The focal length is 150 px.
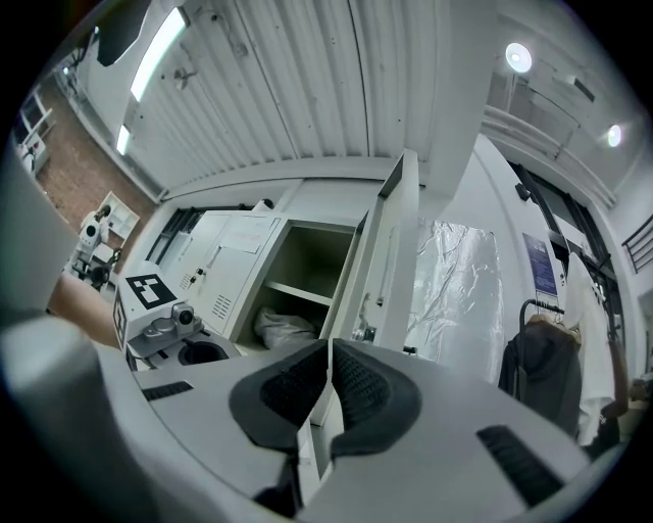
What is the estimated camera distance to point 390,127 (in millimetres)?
926

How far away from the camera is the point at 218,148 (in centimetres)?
148.7

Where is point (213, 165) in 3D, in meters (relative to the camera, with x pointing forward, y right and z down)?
(1.798, -1.749, -1.436)

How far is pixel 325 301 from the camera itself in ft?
1.331

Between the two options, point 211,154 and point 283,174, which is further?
point 211,154

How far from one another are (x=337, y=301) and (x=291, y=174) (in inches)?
59.43

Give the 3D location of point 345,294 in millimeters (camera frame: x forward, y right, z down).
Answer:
(349, 37, 78)

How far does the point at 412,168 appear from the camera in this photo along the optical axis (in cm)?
19.6

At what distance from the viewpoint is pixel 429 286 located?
0.379 meters

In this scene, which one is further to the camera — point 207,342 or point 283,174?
point 283,174

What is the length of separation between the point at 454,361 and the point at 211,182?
3.104 metres

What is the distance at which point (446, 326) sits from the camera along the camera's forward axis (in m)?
0.323

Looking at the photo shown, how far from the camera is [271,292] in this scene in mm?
494

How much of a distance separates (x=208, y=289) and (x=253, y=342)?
241 millimetres

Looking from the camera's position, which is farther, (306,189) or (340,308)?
(306,189)

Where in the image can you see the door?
(394, 245)

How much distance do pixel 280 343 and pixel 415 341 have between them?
1.255 ft

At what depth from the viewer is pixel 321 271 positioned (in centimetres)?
73.4
